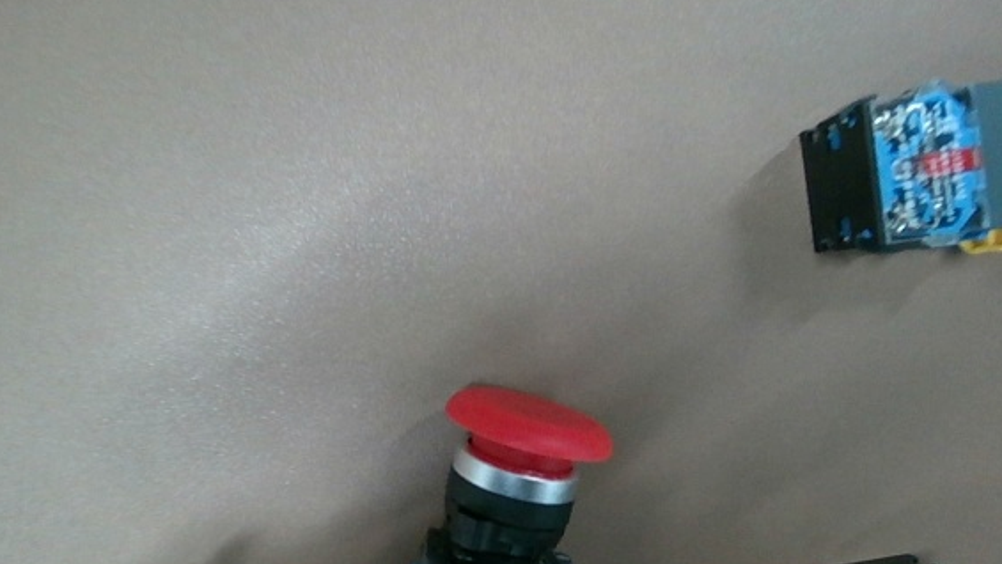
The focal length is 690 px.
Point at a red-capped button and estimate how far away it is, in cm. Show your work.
Location: (524, 433)
Endpoints: (449, 414), (611, 455)
Size in pixels = √((611 − 449)² + (455 − 414)²) = 167 px
True size ≈ 3.6 cm
Depth = focal length × true size ÷ size in pixels = 690 × 3.6 ÷ 167 = 14.9 cm
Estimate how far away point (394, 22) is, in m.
0.170
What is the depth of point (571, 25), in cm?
17.3
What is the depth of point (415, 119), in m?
0.172
